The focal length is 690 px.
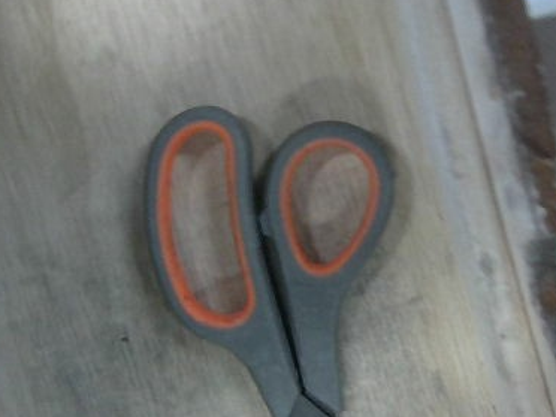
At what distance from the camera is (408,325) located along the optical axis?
224 mm

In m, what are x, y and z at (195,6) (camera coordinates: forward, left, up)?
(0.222, 0.026, 0.063)

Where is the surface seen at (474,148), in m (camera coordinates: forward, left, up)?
(0.186, -0.054, 0.016)

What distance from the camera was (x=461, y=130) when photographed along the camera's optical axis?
0.628 feet

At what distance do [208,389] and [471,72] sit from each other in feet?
0.43

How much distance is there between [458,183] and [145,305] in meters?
0.11

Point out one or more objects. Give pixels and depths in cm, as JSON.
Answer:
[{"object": "scissors", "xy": [272, 293], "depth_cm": 22.4}]

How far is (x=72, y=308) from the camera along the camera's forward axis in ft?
0.76

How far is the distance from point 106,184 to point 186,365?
6.4 centimetres

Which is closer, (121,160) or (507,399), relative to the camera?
(507,399)

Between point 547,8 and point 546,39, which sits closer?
point 547,8

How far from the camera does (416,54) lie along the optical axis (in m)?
0.20

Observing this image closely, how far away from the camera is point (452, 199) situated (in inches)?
8.04

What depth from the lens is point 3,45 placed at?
22.5 centimetres

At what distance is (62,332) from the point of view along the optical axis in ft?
0.76

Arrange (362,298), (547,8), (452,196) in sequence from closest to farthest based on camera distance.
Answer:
1. (547,8)
2. (452,196)
3. (362,298)

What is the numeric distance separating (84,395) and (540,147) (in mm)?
164

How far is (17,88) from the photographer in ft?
0.74
